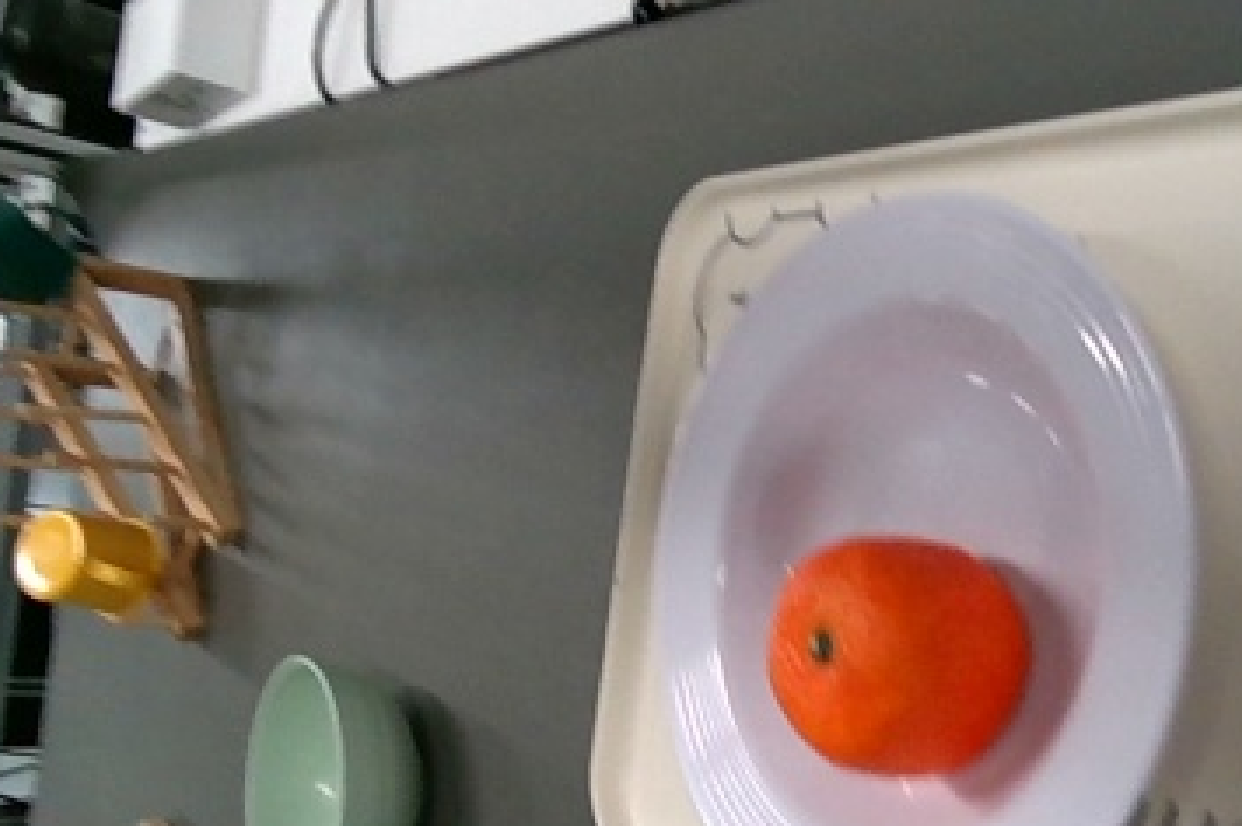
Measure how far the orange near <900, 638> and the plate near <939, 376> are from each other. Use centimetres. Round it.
10 centimetres
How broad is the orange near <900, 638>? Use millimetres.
73 millimetres
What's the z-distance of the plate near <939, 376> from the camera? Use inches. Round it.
17 inches
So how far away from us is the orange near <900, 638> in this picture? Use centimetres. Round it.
36 centimetres
